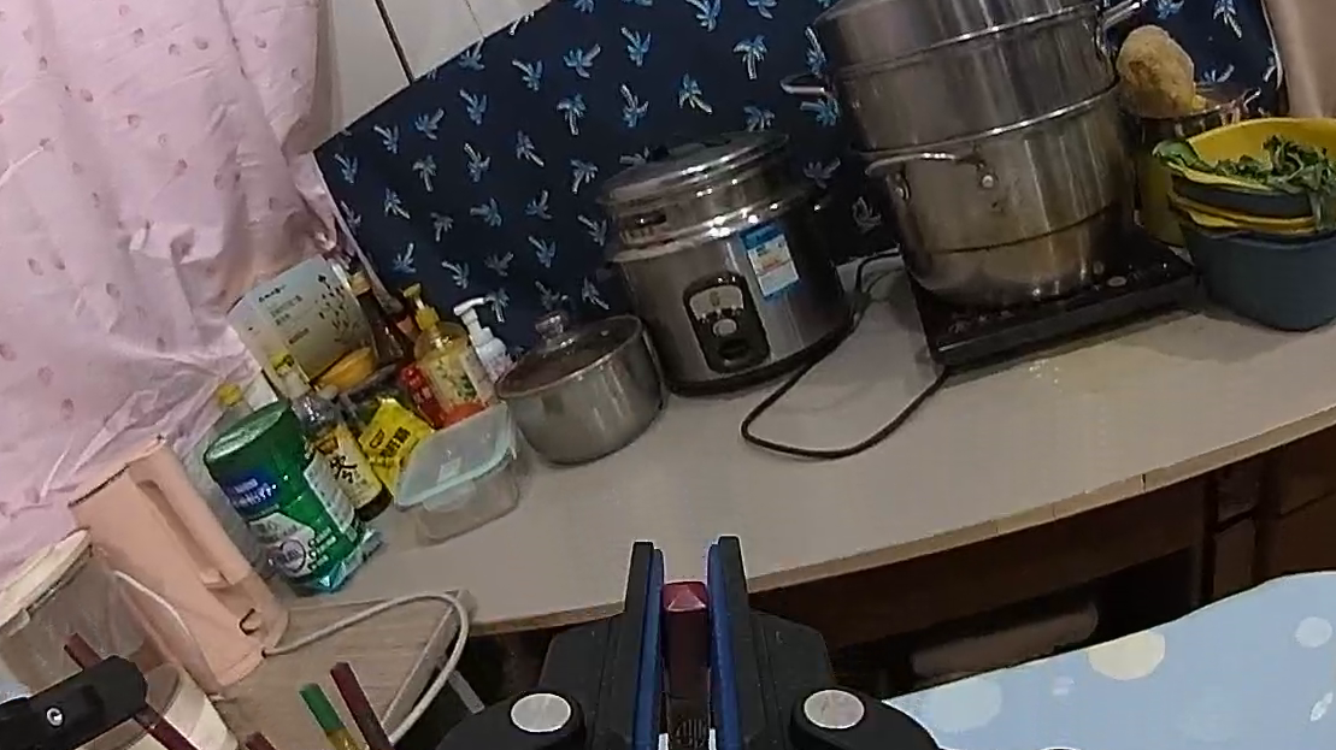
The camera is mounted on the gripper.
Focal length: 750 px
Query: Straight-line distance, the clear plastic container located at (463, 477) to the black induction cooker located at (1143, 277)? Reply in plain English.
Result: I'd say 71.1cm.
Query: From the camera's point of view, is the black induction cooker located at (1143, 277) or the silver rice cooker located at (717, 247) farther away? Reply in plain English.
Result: My answer is the silver rice cooker.
